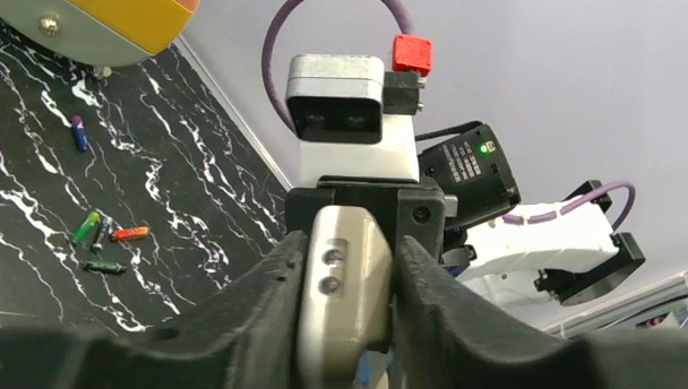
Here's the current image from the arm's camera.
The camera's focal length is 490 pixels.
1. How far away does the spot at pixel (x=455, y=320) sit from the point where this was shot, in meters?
0.081 meters.
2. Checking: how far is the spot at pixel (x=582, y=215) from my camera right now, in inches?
17.9 inches.
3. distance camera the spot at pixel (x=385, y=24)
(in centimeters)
76.9 centimeters.
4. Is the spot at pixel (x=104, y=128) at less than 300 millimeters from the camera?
Nope.
